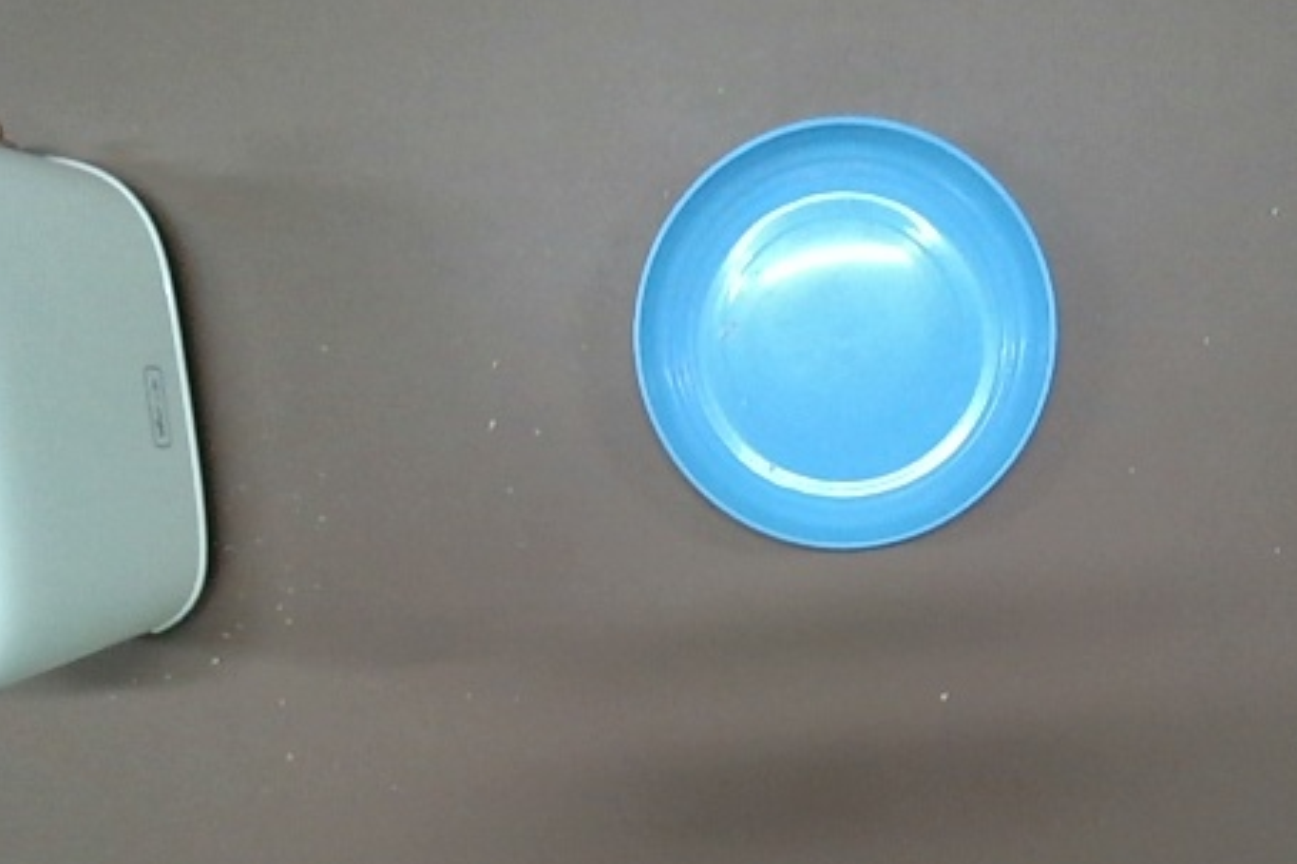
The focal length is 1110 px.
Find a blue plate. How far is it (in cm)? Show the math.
Pixel: (842, 329)
Edges: (694, 484), (995, 183)
Apparent size = sqrt((995 - 694)^2 + (484 - 183)^2) = 426 px
Physical size ≈ 19.8 cm
Distance = focal length * physical size / apparent size = 1110 * 19.8 / 426 = 51.6 cm
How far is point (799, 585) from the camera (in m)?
0.57
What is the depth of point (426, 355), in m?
0.55
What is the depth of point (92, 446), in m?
0.47
